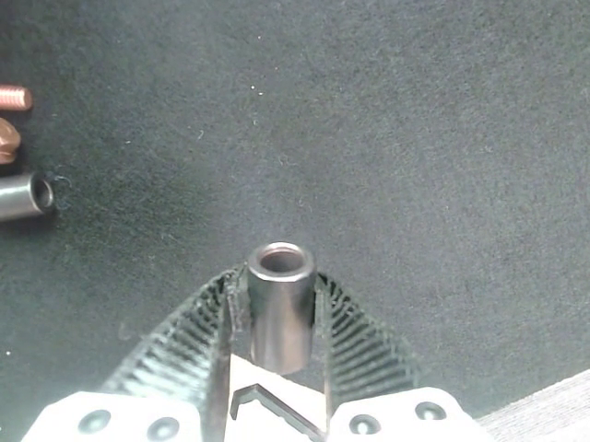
| the dark sleeve at pixel (281, 308) range from camera | 4.7 inches |
| d(the dark sleeve at pixel (281, 308), the surface at (112, 212)) | 4.3 inches |
| the surface at (67, 425) depth | 2.8 inches |
